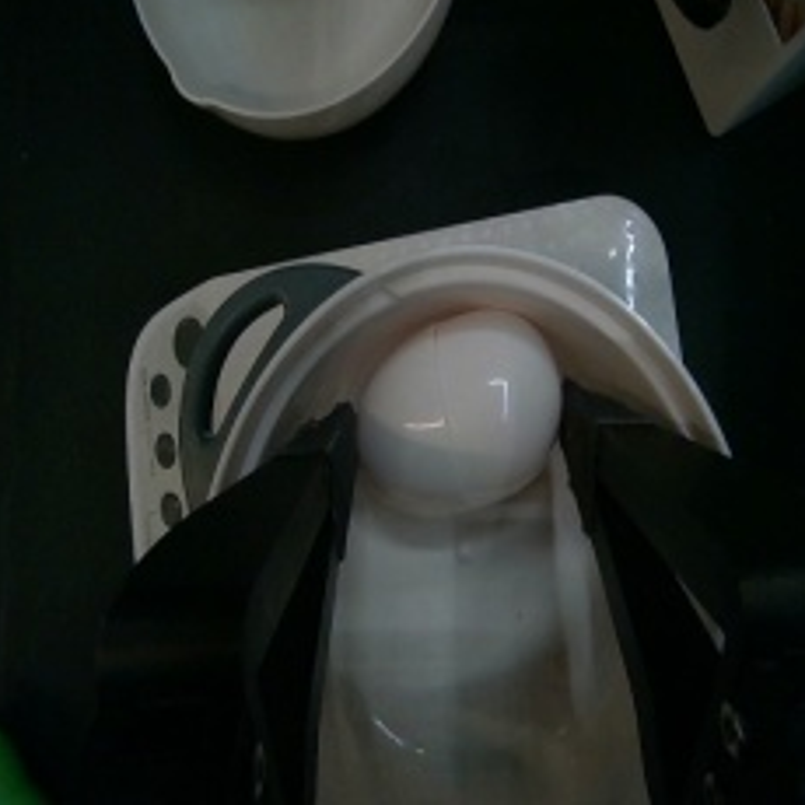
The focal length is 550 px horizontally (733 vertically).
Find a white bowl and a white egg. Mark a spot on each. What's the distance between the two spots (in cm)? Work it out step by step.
White bowl: at (292, 8), depth ≈ 20.2 cm
White egg: at (456, 428), depth ≈ 12.2 cm
Offset across the image ≈ 12.3 cm
Depth offset = 20.2 − 12.2 = 8.0 cm
Straight-line distance = √(offset across the image² + depth offset²) = √(12.3² + 8.0²) = 14.7 cm
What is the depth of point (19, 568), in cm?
18.8
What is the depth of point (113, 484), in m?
0.19
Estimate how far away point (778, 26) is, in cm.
15.2
